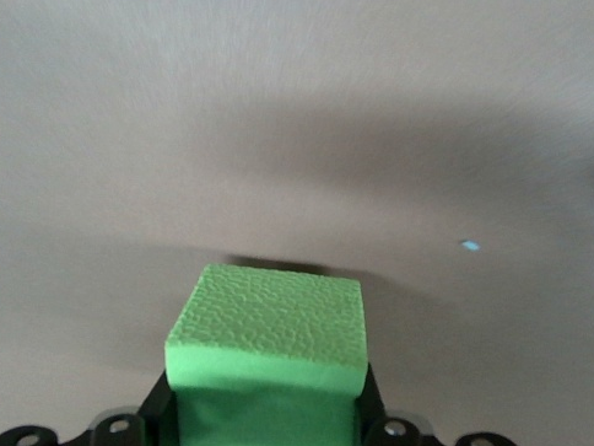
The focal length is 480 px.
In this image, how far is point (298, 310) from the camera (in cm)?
16.0

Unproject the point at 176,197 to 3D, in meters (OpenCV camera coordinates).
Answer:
(-0.050, -0.011, 0.196)

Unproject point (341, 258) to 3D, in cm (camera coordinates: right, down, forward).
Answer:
(1.9, 1.5, 19.9)

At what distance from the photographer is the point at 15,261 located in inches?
8.23

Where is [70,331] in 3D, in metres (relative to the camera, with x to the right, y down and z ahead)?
(-0.104, 0.049, 0.217)

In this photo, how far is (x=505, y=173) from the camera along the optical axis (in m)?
0.185

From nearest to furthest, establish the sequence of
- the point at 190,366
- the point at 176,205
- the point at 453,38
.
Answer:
the point at 190,366
the point at 453,38
the point at 176,205

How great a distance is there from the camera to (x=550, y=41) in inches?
6.70

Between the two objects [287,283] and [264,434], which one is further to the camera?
[287,283]

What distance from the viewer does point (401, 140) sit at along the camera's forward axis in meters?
0.184

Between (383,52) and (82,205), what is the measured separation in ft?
0.448

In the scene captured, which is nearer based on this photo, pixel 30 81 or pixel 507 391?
pixel 30 81

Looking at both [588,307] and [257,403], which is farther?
[588,307]

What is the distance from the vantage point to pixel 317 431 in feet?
0.465

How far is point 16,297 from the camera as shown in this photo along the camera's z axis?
0.703 feet

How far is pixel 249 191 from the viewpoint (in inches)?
7.61

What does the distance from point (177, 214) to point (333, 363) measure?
0.321ft

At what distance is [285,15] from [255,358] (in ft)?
0.397

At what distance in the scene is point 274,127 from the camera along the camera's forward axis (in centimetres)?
18.5

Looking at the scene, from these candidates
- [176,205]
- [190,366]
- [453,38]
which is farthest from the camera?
[176,205]

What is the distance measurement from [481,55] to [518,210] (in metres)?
0.062

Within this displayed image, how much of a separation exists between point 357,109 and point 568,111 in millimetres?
79

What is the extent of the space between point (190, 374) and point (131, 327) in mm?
89
